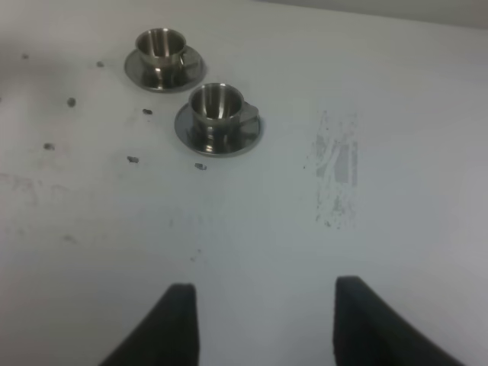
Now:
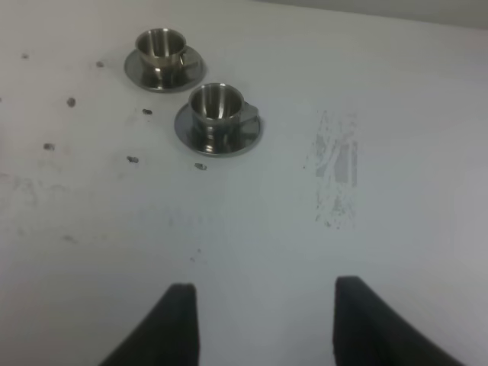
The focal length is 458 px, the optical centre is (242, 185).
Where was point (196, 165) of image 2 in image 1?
[196, 165]
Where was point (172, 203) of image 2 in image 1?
[172, 204]
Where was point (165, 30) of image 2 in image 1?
[165, 30]
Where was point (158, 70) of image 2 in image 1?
[158, 70]
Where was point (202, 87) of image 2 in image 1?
[202, 87]
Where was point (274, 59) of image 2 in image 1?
[274, 59]
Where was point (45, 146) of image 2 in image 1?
[45, 146]
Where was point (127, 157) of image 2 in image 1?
[127, 157]
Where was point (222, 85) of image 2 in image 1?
[222, 85]
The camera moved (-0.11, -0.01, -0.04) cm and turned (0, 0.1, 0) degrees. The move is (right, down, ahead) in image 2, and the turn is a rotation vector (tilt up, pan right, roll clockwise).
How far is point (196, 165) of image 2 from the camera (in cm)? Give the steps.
In image 1: (196, 165)
Lens distortion: small
With the camera's turn undone = (196, 165) rotated by (0, -0.1, 0) degrees = (195, 165)
Disparity in x = 195 - 196 = -1 px, too small to triangulate
Depth ≈ 47.9 cm
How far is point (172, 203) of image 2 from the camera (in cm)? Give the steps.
In image 1: (172, 204)
Lens distortion: small
With the camera's turn undone = (172, 204) rotated by (0, -0.1, 0) degrees = (171, 204)
Disparity in x = 171 - 172 = -1 px, too small to triangulate
Depth ≈ 44.5 cm
